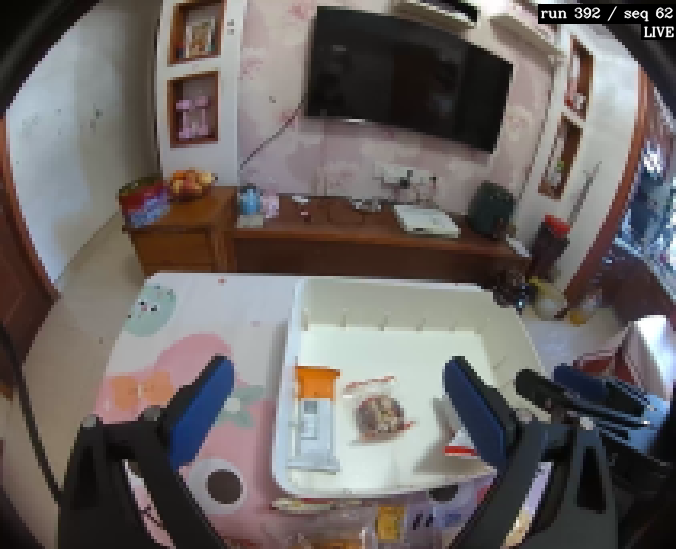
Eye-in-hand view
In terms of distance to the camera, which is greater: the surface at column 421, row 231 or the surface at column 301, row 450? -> the surface at column 421, row 231
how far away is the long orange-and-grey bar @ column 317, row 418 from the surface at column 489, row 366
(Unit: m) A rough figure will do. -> around 0.27 m
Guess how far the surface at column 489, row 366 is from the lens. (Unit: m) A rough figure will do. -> around 0.34 m
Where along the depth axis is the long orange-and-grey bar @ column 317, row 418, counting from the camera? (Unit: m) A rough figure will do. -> around 0.25 m
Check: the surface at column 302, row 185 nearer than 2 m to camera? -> yes
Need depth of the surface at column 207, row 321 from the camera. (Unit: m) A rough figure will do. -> around 0.35 m
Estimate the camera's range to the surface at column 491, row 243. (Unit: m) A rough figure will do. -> around 1.28 m
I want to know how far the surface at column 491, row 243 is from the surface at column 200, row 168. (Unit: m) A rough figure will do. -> around 1.64 m
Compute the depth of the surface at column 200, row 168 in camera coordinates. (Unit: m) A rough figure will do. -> around 1.11 m
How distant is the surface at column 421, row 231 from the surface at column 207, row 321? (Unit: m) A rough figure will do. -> around 1.09 m
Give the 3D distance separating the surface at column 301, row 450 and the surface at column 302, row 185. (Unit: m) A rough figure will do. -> around 1.35 m
